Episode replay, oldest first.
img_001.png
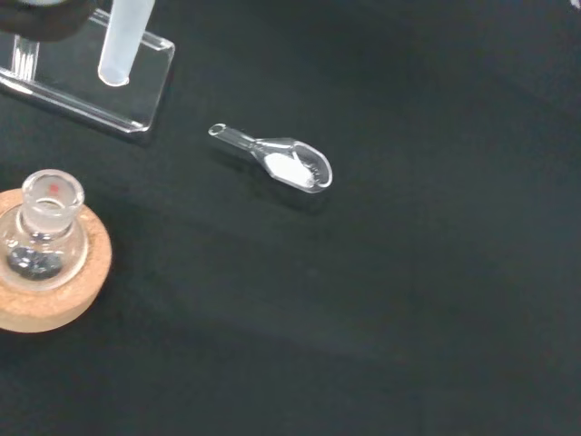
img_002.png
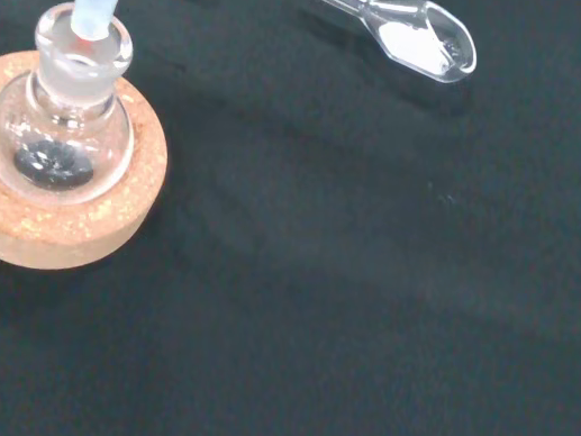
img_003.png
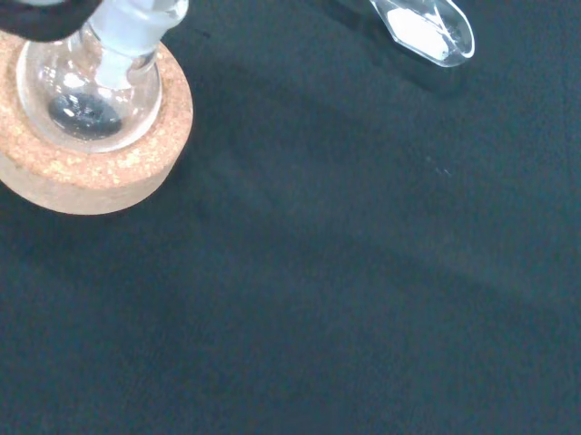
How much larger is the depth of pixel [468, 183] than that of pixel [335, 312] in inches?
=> 2.6 inches
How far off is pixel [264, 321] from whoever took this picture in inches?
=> 9.5 inches
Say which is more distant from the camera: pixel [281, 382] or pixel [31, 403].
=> pixel [281, 382]
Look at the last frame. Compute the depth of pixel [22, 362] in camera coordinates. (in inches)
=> 7.7 inches
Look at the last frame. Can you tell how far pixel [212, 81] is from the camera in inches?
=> 10.6 inches
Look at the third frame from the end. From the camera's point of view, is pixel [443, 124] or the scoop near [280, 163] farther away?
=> pixel [443, 124]
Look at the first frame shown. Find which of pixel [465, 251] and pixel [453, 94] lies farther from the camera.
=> pixel [453, 94]
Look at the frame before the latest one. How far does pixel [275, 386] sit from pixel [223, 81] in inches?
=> 5.6 inches
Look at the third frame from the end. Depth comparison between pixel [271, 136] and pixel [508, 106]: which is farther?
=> pixel [508, 106]
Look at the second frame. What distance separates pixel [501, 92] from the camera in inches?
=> 15.9 inches
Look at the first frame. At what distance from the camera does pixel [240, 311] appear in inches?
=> 15.1 inches
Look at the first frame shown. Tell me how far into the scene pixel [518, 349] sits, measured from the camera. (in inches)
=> 19.5 inches
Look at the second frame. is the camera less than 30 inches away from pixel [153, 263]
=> yes
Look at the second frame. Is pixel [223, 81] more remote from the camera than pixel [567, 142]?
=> no
